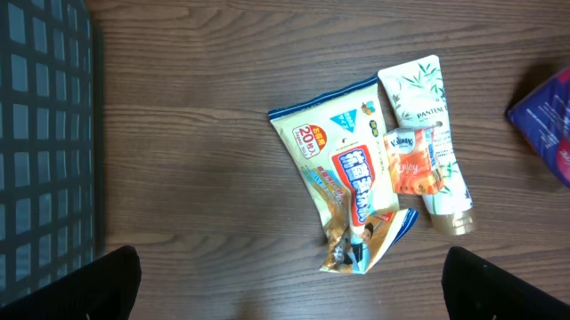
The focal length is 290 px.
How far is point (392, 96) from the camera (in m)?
0.346
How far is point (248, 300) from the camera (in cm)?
37.3
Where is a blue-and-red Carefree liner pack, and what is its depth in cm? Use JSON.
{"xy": [539, 116], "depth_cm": 32.1}
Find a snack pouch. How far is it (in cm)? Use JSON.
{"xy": [331, 127], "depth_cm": 32.5}
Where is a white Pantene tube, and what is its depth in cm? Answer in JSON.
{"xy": [412, 80], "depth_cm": 34.3}
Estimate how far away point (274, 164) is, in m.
0.364
